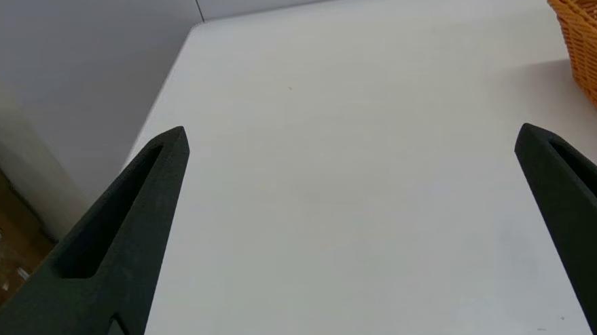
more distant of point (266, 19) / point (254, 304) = Point (266, 19)
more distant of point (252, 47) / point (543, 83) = Point (252, 47)
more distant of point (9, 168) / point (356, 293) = Point (9, 168)
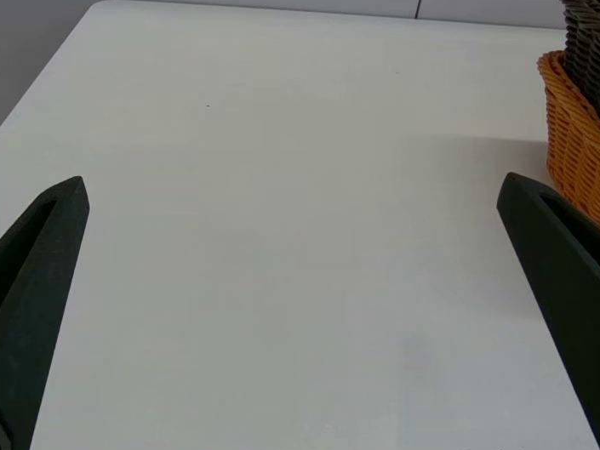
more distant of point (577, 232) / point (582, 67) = Point (582, 67)
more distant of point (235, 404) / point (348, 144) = Point (348, 144)
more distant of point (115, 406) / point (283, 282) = Point (283, 282)
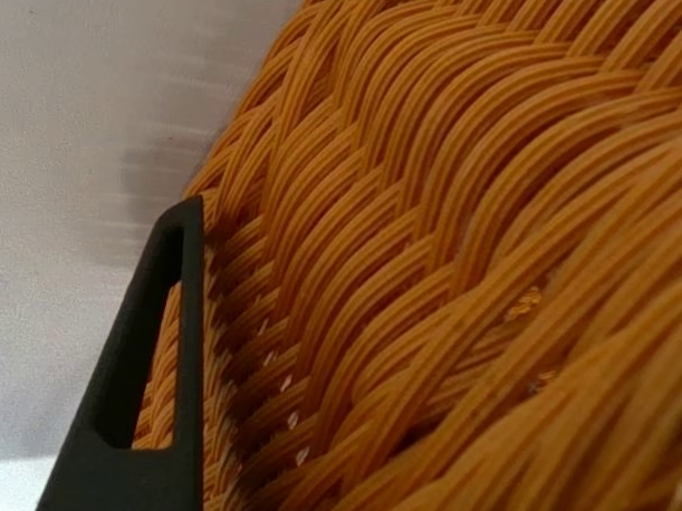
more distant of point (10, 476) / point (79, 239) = Point (10, 476)
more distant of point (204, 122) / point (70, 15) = Point (204, 122)
